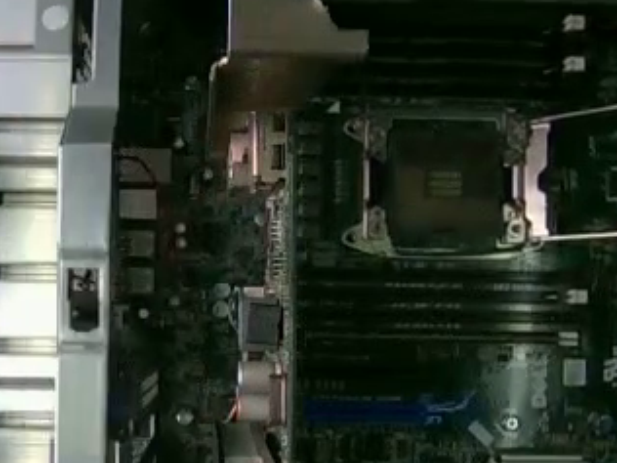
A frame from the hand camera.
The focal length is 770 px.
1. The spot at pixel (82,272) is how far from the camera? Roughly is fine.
Approx. 9 inches
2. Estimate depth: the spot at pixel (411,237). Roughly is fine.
Approx. 16 inches
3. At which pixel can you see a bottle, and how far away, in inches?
Not visible
